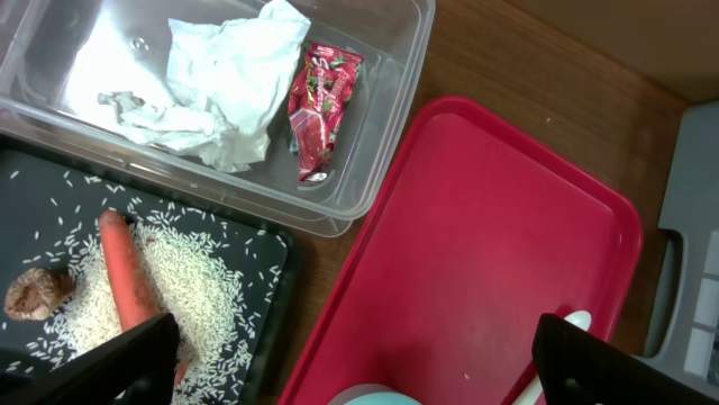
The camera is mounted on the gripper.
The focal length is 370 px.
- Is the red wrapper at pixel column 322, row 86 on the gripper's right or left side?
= left
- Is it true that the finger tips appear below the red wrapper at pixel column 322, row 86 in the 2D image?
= yes
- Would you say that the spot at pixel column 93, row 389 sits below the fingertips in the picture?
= yes
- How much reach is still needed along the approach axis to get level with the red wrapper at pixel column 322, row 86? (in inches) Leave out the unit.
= 10.5
